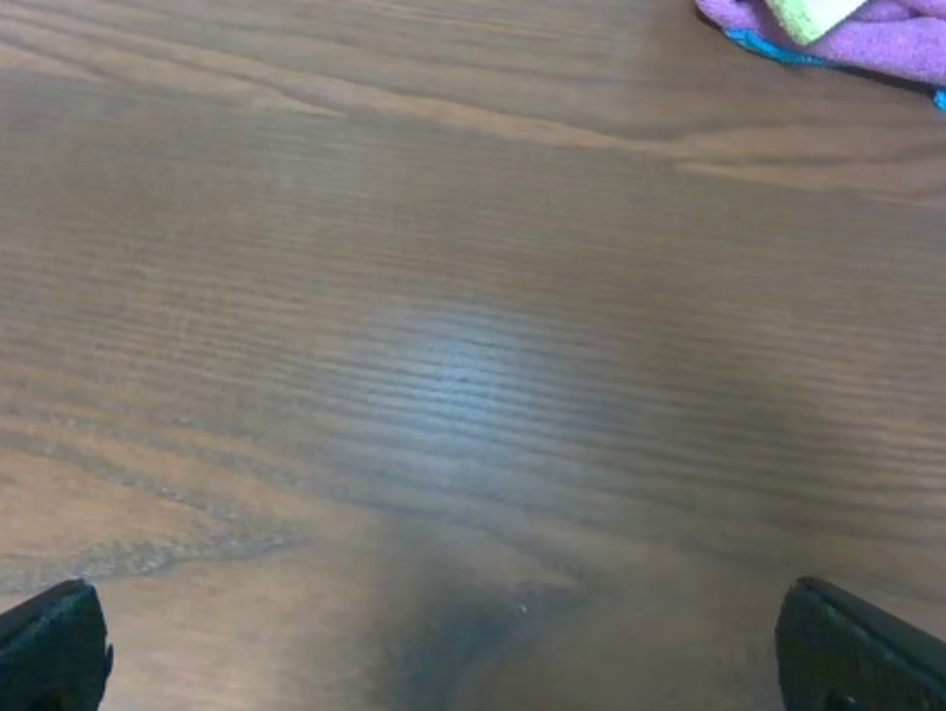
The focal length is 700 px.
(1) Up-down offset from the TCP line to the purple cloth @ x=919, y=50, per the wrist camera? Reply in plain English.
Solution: About 7.8 centimetres up.
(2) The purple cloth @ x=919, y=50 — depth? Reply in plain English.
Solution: 29.7 centimetres, roughly.
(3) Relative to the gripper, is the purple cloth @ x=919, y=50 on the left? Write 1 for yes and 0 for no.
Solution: 0
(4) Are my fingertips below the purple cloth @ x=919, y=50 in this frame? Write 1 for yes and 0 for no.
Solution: 1.
